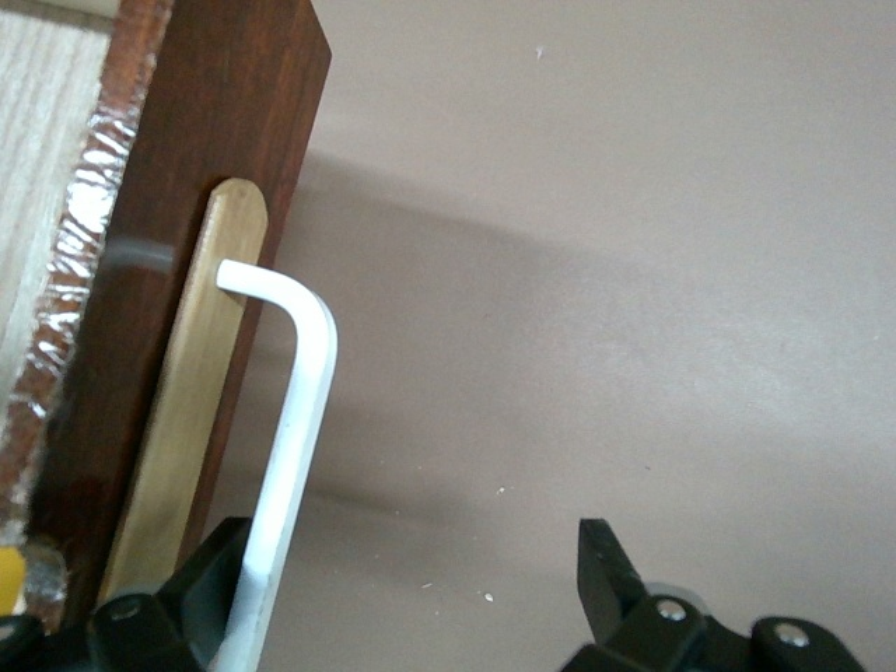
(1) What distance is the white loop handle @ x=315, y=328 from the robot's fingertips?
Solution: approximately 7.7 centimetres
